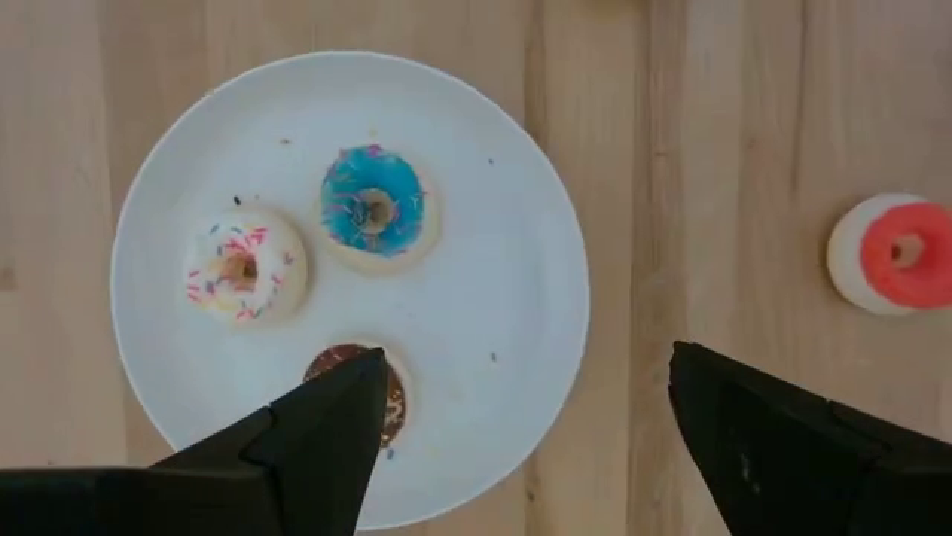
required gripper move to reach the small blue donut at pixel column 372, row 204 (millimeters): left by 55 / up by 14 / forward by 100
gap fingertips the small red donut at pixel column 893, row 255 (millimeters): 181
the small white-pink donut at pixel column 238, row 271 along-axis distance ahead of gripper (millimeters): 91
